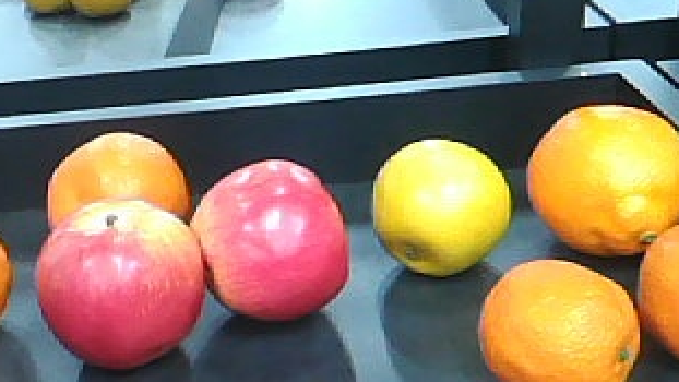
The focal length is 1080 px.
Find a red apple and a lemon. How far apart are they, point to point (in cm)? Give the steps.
Red apple: at (271, 230), depth: about 59.3 cm
Lemon: at (442, 197), depth: about 63.1 cm
Gap in the image plane: about 10.3 cm
Depth gap = 63.1 - 59.3 = 3.8 cm
Straight-line distance = sqrt(gap in the image plane^2 + depth gap^2) = sqrt(10.3^2 + 3.8^2) = 11.0 cm
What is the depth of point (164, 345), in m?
0.593
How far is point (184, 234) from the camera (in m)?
0.603
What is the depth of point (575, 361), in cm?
50.6
